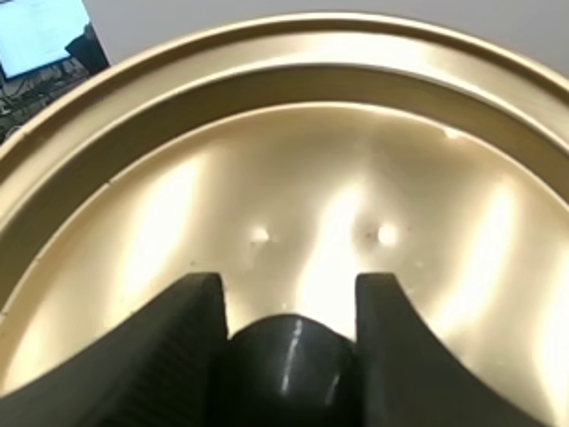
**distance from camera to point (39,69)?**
354.4 cm.

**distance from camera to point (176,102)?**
16.7 cm.

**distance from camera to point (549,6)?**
55.1 cm.

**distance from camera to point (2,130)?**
280.7 cm.

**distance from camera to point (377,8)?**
60.1 cm.

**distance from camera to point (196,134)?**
17.2 cm.

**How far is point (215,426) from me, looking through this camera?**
12.0 cm.

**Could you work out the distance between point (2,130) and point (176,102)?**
284.7 cm.

